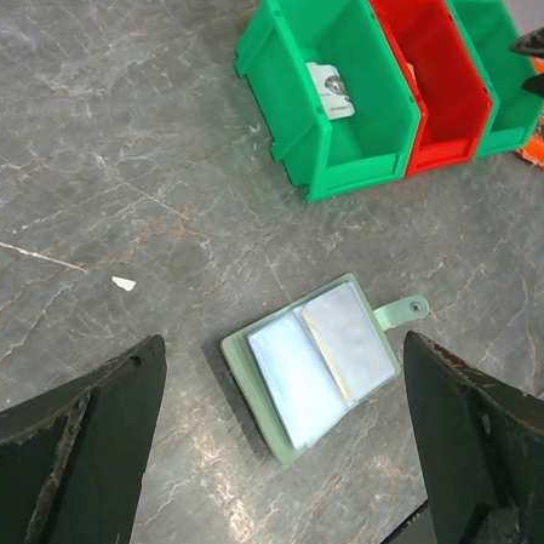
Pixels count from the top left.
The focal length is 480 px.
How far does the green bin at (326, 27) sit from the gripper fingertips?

~0.424 meters

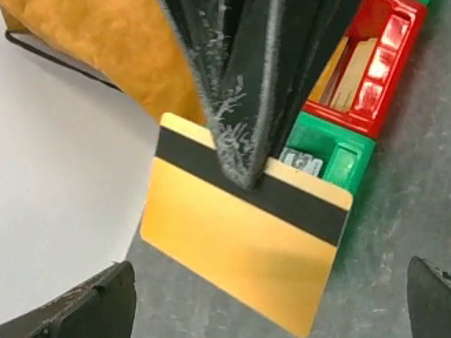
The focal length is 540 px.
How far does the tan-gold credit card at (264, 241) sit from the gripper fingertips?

~0.037 meters

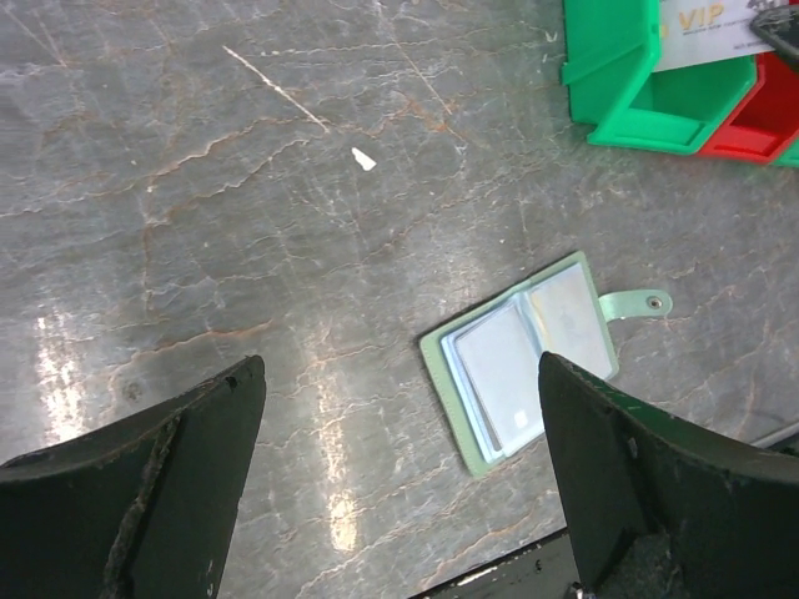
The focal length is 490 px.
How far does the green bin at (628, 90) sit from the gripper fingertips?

~0.276 meters

